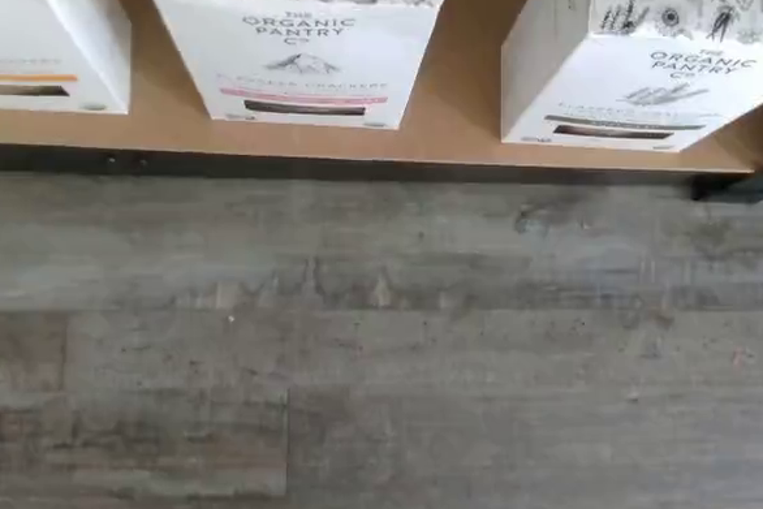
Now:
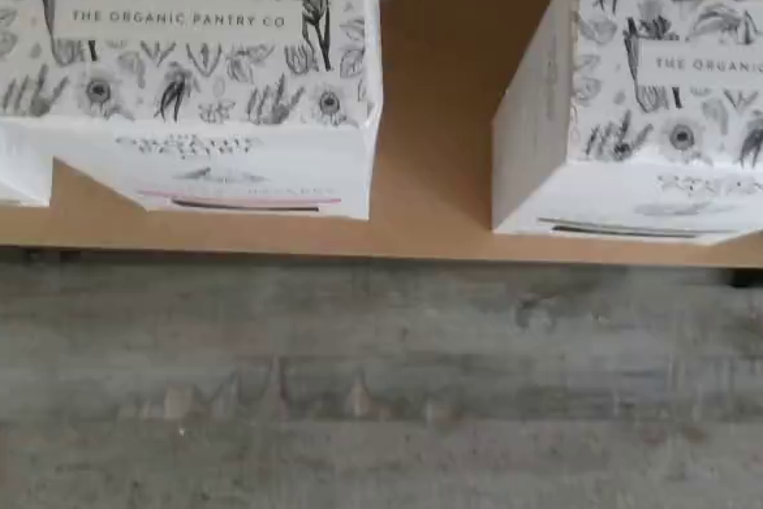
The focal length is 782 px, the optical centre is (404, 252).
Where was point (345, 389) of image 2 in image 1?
[371, 284]
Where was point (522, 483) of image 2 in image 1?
[521, 361]
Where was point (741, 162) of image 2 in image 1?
[712, 36]
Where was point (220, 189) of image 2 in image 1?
[295, 83]
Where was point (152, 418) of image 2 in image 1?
[206, 307]
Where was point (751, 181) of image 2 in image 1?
[719, 57]
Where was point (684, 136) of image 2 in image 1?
[672, 16]
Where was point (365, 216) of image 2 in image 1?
[396, 126]
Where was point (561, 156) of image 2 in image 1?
[583, 33]
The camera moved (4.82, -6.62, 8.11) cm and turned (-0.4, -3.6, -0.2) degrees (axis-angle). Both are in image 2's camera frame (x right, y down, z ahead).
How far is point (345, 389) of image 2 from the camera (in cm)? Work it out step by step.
Match in image 1: (371, 284)
Lens distortion: small
Corrected for the turn = (371, 284) rotated by (0.4, 3.6, 0.2) degrees = (420, 278)
Parallax in y = 278 - 389 = -111 px
Pixels from centre = 278 - 252 = 26 px
Depth = (focal length * move down - pixels from centre * move ahead) / parallax = (782 * (-6.62) - 26 * 8.11) / (-111) = (-5176.84 - 210.86) / (-111) = -5387.7 / (-111) = 48.5 cm
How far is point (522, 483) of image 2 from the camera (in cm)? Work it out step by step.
Match in image 1: (521, 361)
Lens distortion: small
Corrected for the turn = (521, 361) rotated by (0.4, 3.6, 0.2) degrees = (571, 357)
Parallax in y = 357 - 483 = -126 px
Pixels from centre = 357 - 252 = 105 px
Depth = (focal length * move down - pixels from centre * move ahead) / parallax = (782 * (-6.62) - 105 * 8.11) / (-126) = (-5176.84 - 851.55) / (-126) = -6028.39 / (-126) = 47.8 cm
